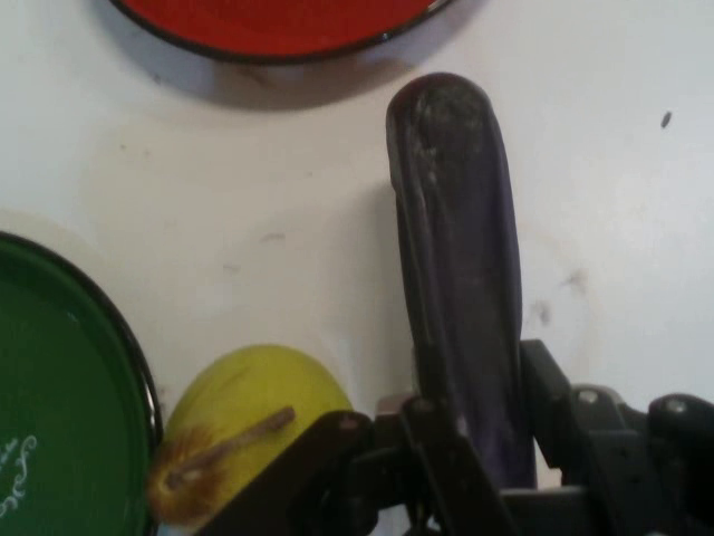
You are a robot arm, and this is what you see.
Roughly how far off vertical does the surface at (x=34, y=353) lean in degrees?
82
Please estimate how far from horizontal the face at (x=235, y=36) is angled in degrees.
44
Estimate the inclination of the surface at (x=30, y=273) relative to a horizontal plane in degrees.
44
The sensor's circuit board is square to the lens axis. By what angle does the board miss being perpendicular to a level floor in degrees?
75
